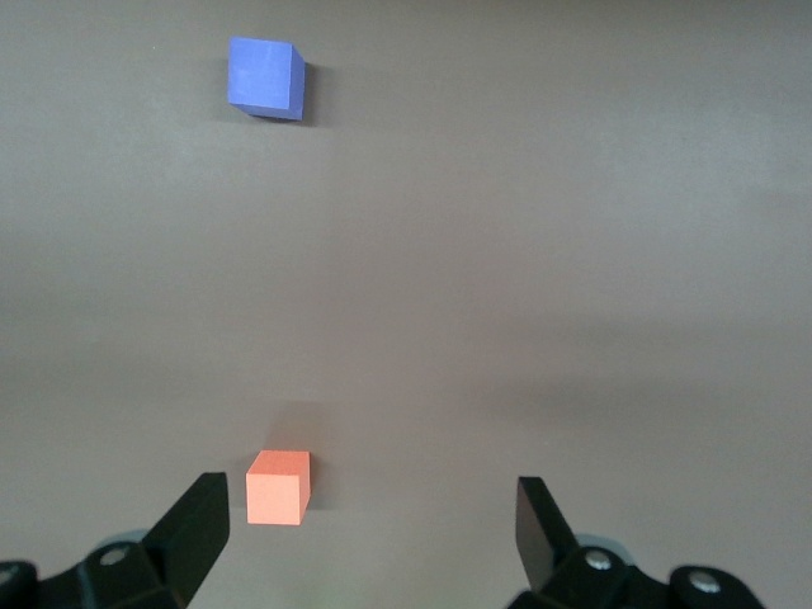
need width of the blue block seen at <267, 69>
[cm]
approximately 7.2 cm
the orange block seen at <277, 478> or the blue block seen at <267, 69> nearer to camera
the blue block
Distance, the orange block seen at <277, 478> to the blue block seen at <267, 69> (cm)?
approximately 43.1 cm
